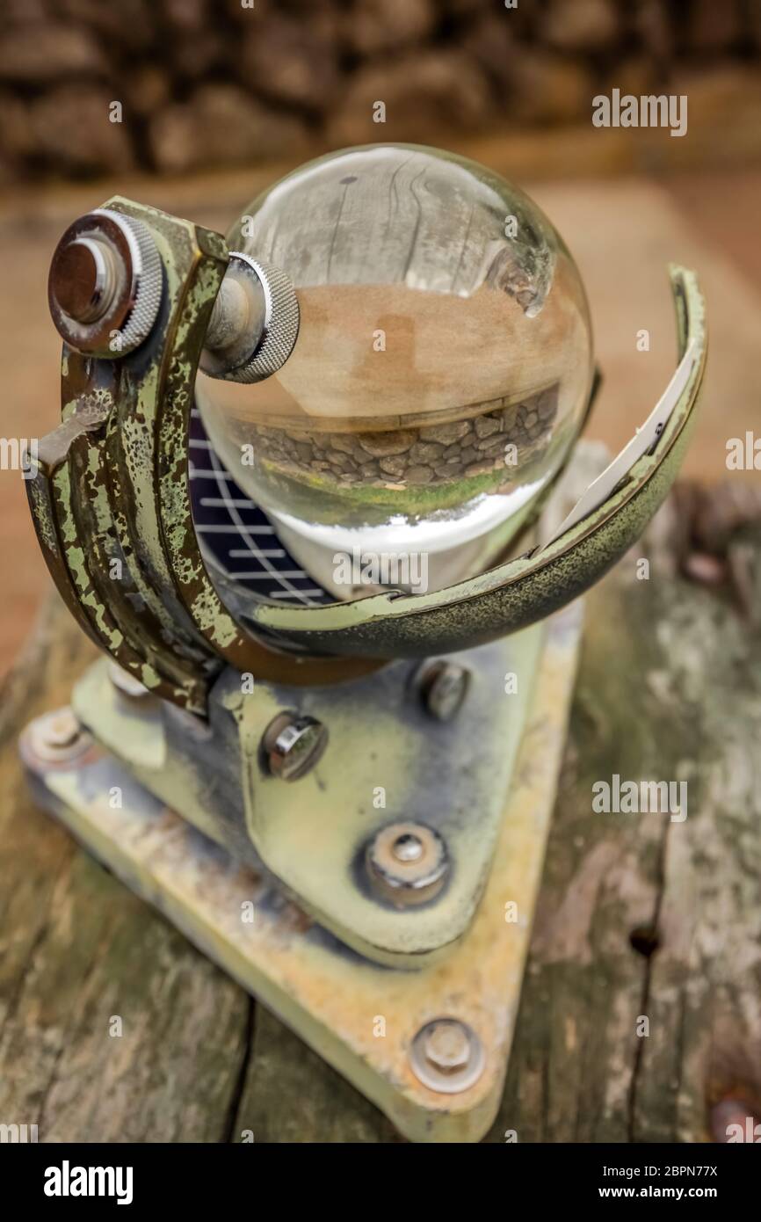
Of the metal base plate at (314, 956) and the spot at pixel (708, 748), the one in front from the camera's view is the metal base plate at (314, 956).
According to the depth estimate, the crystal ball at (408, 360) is 36.6 cm from the camera.
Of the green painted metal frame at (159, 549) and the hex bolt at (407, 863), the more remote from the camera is the hex bolt.
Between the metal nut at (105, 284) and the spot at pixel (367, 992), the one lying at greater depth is the spot at pixel (367, 992).
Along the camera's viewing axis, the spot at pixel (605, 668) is 53.9 cm out.
